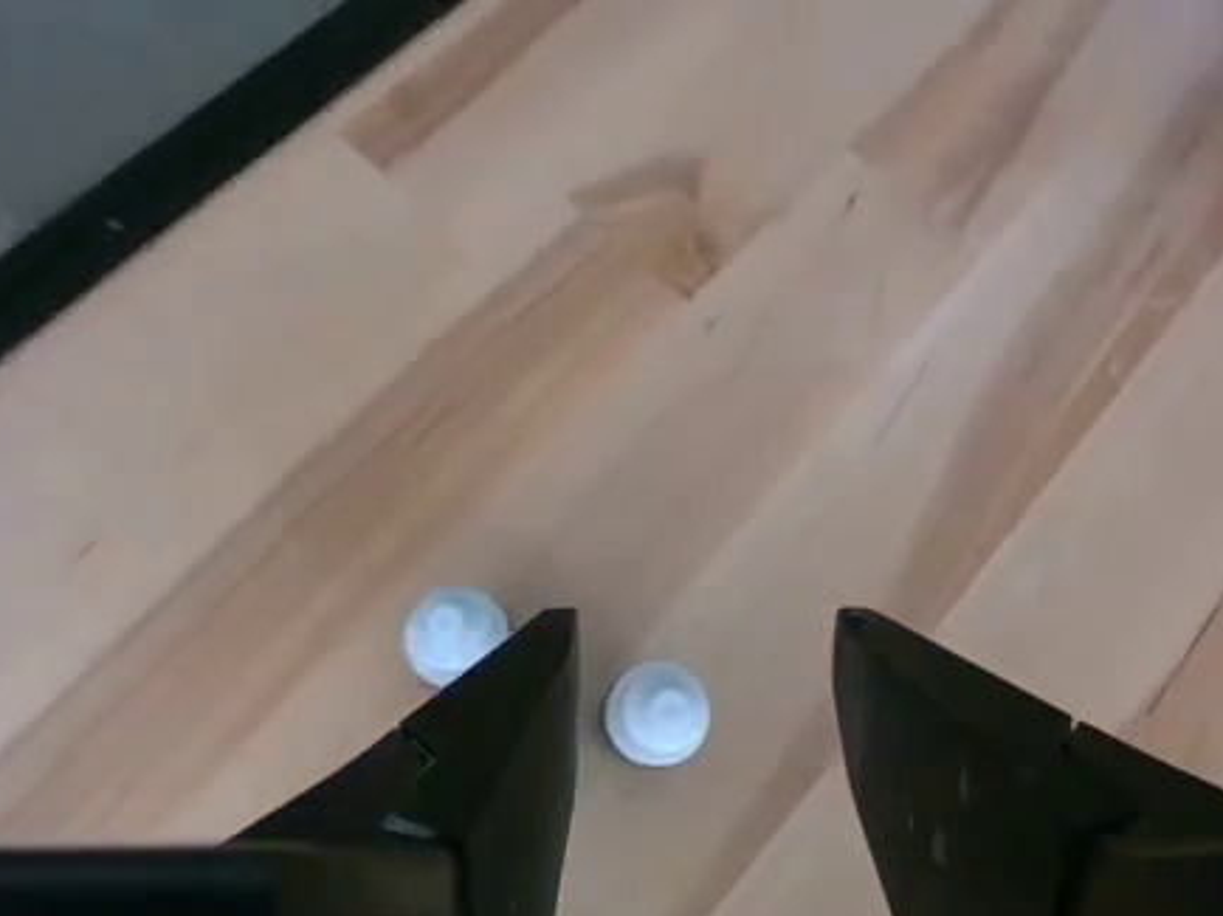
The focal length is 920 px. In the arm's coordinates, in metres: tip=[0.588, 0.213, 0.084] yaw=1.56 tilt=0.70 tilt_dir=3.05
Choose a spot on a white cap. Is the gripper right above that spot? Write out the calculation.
White cap: pixel (657, 706)
Where the gripper would land: (687, 703)
Offset right in the picture ≈ -0.004 m
Offset up in the picture ≈ -0.001 m
Picture right, in the arm's axes = (cos(yaw), sin(yaw)) = (cos(1.56), sin(1.56)) = (0.011, 1.000)
Picture up, in the arm's axes = (-sin(yaw), cos(yaw)) = (-1.000, 0.011)
Move = offset right × picture right + offset up × picture up = -0.004 × (0.011, 1.000) + (-0.001) × (-1.000, 0.011) = (0.001, -0.004) m
New position = tip + move = (0.588, 0.213) + (0.001, -0.004) = (0.589, 0.209) m
Length of the move = √(0.001² + (-0.004)²) = 0.004 m
Lined up (within 0.02 m)? 0.004 < 0.02, so yes
